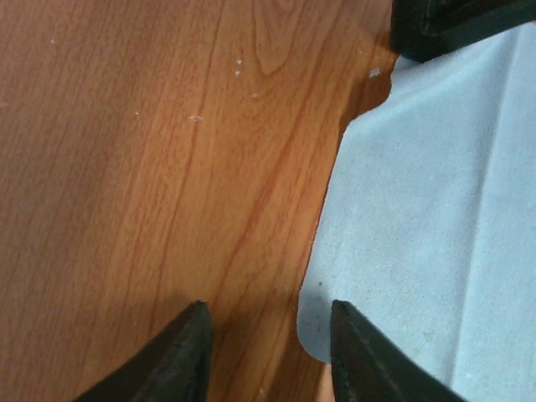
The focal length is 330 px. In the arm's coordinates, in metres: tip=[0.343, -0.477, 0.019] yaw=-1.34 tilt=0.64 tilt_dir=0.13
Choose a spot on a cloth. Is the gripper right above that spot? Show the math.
Cloth: at (425, 240)
Where the gripper would land: (268, 319)
Error right in the picture ≈ 0.051 m
Error up in the picture ≈ 0.024 m
Picture right, in the arm's axes = (cos(yaw), sin(yaw)) = (cos(-1.34), sin(-1.34)) = (0.229, -0.973)
Picture up, in the arm's axes = (-sin(yaw), cos(yaw)) = (0.973, 0.229)
Move = error right × picture right + error up × picture up = 0.051 × (0.229, -0.973) + 0.024 × (0.973, 0.229) = (0.035, -0.044) m
New position = tip + move = (0.343, -0.477) + (0.035, -0.044) = (0.378, -0.521) m
Distance to move = √(0.035² + (-0.044)²) = 0.056 m
Lined up (within 0.02 m)? 0.056 ≥ 0.02, so no
